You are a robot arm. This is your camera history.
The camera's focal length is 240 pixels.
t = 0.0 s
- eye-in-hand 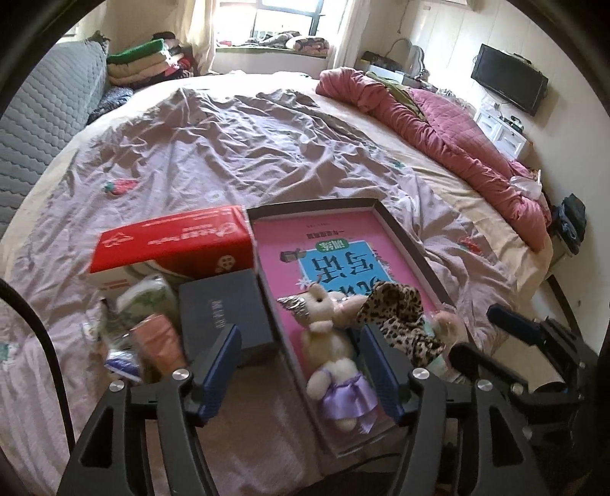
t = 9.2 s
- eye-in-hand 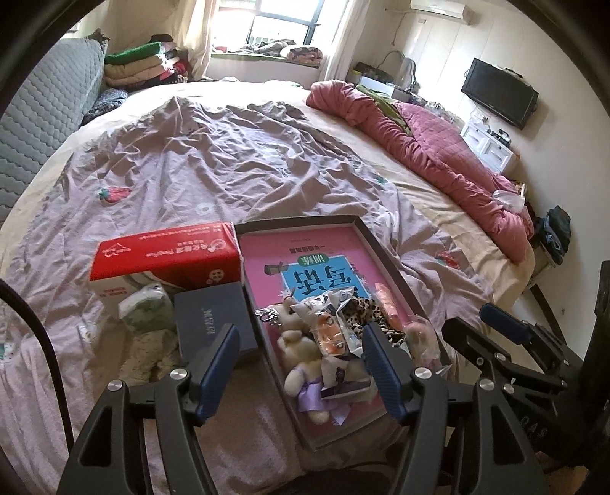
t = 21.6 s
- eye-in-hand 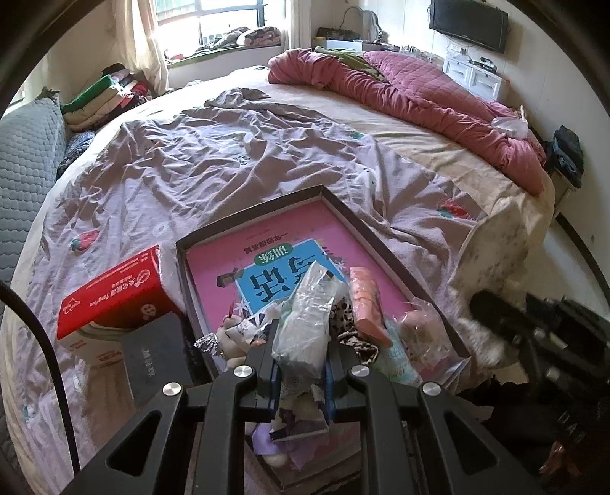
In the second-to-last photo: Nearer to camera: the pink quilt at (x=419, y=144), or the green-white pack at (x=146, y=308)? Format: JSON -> {"value": "green-white pack"}
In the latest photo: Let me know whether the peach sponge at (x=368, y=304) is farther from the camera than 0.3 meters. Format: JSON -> {"value": false}
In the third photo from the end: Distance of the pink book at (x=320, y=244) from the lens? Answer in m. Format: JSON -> {"value_m": 0.324}
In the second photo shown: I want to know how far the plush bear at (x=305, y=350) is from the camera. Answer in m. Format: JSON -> {"value_m": 0.225}
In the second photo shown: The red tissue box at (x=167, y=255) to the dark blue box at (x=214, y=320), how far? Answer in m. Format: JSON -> {"value_m": 0.084}
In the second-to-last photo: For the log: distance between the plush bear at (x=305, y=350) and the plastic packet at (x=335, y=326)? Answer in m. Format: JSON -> {"value_m": 0.043}
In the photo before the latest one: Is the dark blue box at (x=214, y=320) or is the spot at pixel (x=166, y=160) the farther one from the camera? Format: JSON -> {"value": "spot at pixel (x=166, y=160)"}
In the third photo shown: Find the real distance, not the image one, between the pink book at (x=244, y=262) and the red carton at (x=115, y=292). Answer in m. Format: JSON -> {"value_m": 0.161}
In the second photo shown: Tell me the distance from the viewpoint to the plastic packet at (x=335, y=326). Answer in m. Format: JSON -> {"value_m": 0.209}
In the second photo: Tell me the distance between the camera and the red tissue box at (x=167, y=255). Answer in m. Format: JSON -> {"value_m": 0.214}
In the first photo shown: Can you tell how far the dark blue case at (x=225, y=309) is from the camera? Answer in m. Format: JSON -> {"value_m": 0.191}
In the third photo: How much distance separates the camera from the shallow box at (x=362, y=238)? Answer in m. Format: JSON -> {"value_m": 0.298}
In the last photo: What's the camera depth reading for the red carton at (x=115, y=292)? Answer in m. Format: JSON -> {"value_m": 0.181}
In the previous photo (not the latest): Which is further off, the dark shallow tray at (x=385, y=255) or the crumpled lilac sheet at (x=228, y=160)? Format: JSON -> {"value": "crumpled lilac sheet"}
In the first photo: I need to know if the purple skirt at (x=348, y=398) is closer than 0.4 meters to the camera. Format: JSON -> {"value": true}
